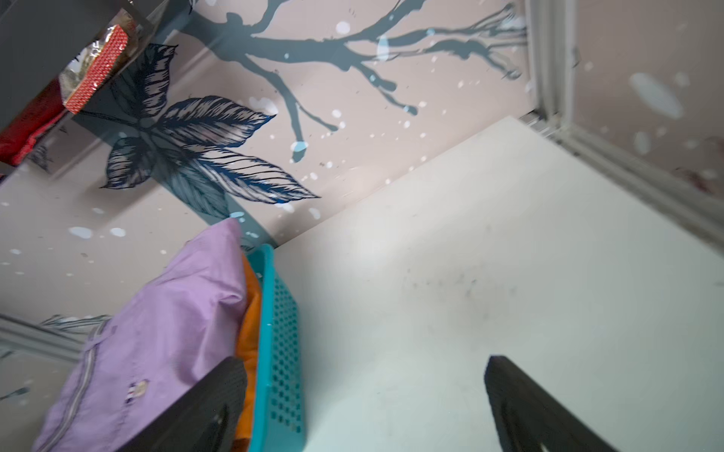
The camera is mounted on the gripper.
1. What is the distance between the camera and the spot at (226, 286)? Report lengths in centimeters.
Roughly 29.6cm.
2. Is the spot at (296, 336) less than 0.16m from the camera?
no
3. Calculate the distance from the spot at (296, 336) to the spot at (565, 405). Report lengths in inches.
11.6in
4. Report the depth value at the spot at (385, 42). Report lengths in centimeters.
Somewhere near 40.3cm.
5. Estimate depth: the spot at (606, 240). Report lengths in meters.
The spot at (606, 240) sits about 0.252m away.
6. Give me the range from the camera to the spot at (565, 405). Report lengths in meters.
Maybe 0.199m.
